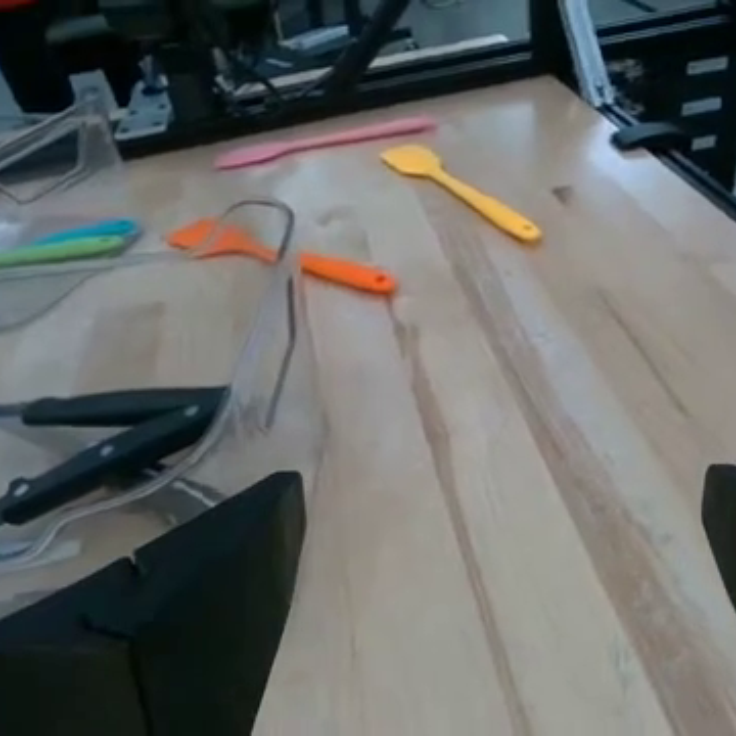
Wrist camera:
| fingertip-to-handle at (x=115, y=407) lateral offset | Left by 16.1 centimetres |
| camera depth of the handle at (x=115, y=407) | 30.9 centimetres |
